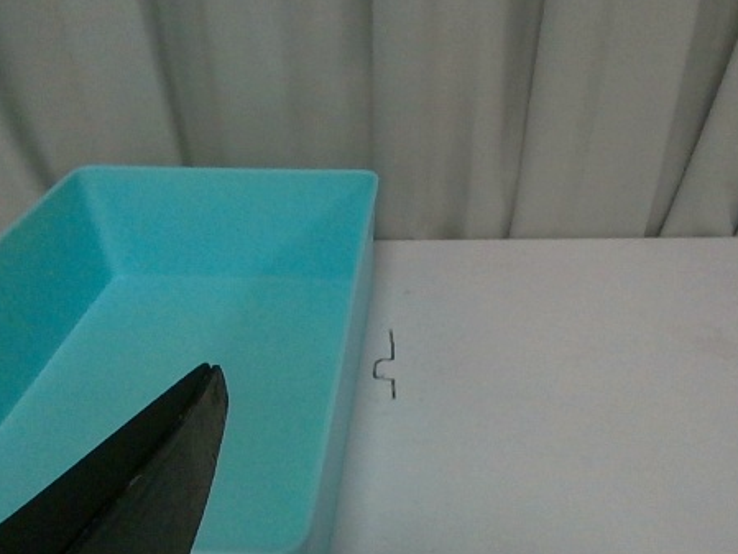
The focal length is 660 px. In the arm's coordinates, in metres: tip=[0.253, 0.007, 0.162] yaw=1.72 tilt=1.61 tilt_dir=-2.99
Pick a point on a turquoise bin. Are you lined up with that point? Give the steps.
Turquoise bin: pixel (142, 370)
Where the gripper would land if it went straight down: below the picture
Error right in the picture ≈ -0.197 m
Error up in the picture ≈ 0.279 m
Picture right, in the arm's axes = (cos(yaw), sin(yaw)) = (cos(1.72), sin(1.72)) = (-0.149, 0.989)
Picture up, in the arm's axes = (-sin(yaw), cos(yaw)) = (-0.989, -0.149)
Move = error right · picture right + error up · picture up = -0.197 · (-0.149, 0.989) + 0.279 · (-0.989, -0.149) = (-0.247, -0.236) m
Goal = tip + move = (0.253, 0.007) + (-0.247, -0.236) = (0.006, -0.229) m
Length of the move = √((-0.247)² + (-0.236)²) = 0.342 m
Lined up (within 0.02 m)? 0.342 ≥ 0.02, so no
